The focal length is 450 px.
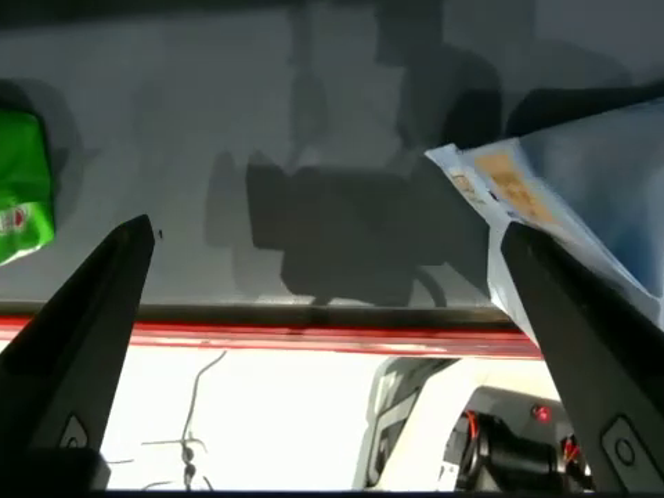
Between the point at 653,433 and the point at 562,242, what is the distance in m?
0.049

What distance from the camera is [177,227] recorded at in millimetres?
204

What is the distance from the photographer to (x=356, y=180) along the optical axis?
0.652 ft

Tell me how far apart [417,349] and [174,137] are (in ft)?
0.473

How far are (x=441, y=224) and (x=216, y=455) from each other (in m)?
1.201

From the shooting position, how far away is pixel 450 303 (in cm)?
19.9

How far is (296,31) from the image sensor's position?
0.198m

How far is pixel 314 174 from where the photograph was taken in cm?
20.0

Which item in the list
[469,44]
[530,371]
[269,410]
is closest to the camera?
[469,44]

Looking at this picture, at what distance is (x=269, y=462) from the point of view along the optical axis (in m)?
1.192

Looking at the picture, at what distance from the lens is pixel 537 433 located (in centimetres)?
86.8

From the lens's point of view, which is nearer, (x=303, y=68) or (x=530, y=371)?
(x=303, y=68)

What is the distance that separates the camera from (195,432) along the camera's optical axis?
1181mm

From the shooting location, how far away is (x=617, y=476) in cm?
8.7

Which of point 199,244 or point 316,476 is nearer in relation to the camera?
point 199,244

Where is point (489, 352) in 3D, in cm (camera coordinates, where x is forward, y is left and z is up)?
(20.3, -6.8, -4.5)

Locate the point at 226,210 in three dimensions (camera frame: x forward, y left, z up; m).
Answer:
(0.203, 0.047, 0.017)

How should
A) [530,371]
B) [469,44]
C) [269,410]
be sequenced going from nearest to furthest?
[469,44] → [530,371] → [269,410]

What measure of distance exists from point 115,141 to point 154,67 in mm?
38

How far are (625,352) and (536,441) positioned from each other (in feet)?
2.998

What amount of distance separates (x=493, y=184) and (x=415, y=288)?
7.2 cm

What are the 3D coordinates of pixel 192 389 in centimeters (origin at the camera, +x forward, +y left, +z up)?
(115.1, 35.9, -36.4)

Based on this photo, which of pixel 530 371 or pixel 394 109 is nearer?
pixel 394 109
